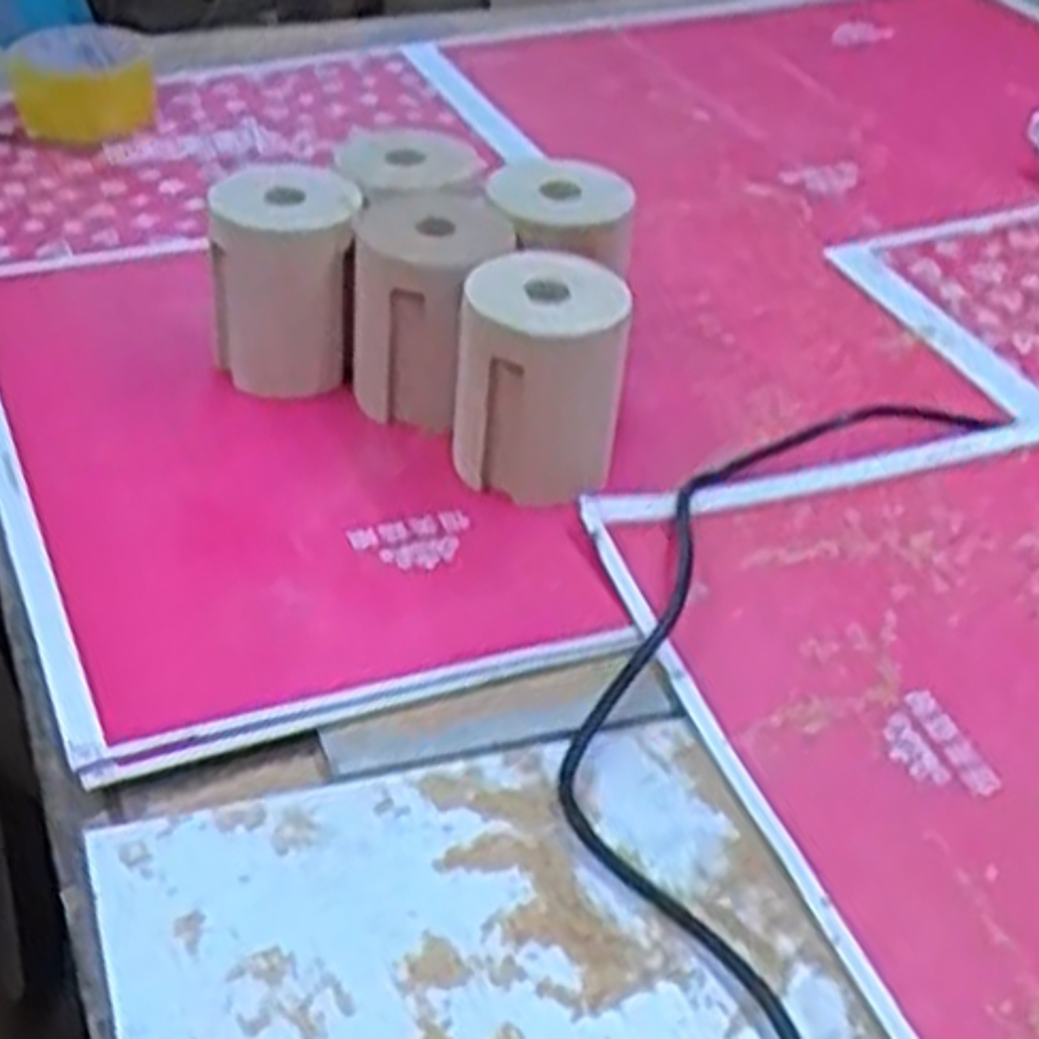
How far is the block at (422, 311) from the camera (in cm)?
81.3
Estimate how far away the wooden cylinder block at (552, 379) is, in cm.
77.4
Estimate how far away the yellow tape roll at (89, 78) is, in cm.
111.3
